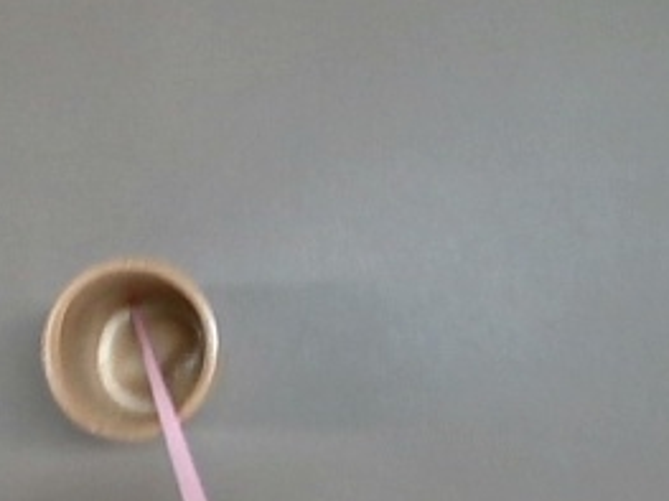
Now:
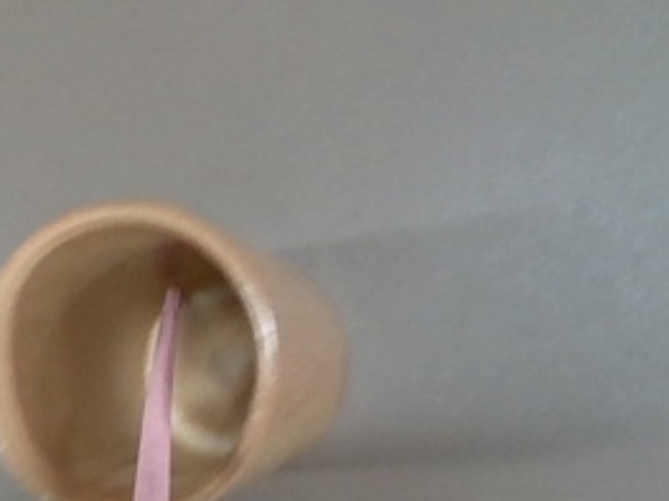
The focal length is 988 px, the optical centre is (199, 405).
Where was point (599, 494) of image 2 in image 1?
[369, 454]
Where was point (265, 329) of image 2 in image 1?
[210, 338]
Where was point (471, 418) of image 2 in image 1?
[300, 403]
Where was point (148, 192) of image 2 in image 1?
[108, 239]
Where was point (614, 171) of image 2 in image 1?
[393, 264]
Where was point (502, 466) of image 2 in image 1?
[315, 434]
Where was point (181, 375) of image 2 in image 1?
[119, 360]
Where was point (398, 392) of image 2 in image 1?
[257, 384]
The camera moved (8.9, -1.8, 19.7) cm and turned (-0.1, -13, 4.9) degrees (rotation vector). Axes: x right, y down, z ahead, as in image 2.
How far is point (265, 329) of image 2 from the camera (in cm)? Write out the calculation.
Same point in image 1: (210, 338)
Lens distortion: small
With the camera's turn undone = (210, 338) rotated by (0.1, 13, -4.9) degrees = (432, 324)
Disparity in x = 432 - 265 = 167 px
Pixels from centre = 432 - 199 = 233 px
Depth = (focal length · move right - pixels from centre · move ahead) / disparity = (988 · 8.9 - 233 · 19.7) / 167 = (8793.2 - 4590.1) / 167 = 4203.1 / 167 = 25.2 cm
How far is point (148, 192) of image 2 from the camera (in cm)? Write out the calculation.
Same point in image 1: (108, 239)
Lens distortion: small
With the camera's turn undone = (108, 239) rotated by (0.1, 13, -4.9) degrees = (319, 235)
Disparity in x = 319 - 148 = 171 px
Pixels from centre = 319 - 199 = 120 px
Depth = (focal length · move right - pixels from centre · move ahead) / disparity = (988 · 8.9 - 120 · 19.7) / 171 = (8793.2 - 2364) / 171 = 6429.2 / 171 = 37.6 cm
